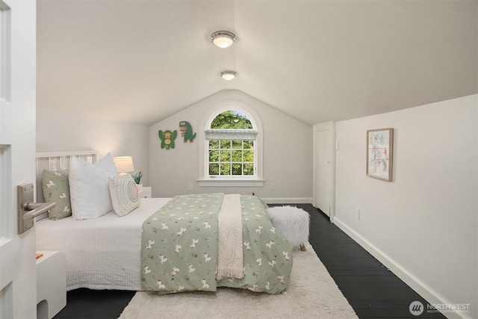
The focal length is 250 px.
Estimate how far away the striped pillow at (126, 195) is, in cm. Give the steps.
Opposite edges: (119, 173), (127, 215)
Actual size ≈ 38.4 cm
Size in the image = √((127 − 119)² + (215 − 173)²) = 43 px
Distance from the camera = focal length × actual size ÷ size in the image = 250 × 38.4 ÷ 43 = 223.3 cm
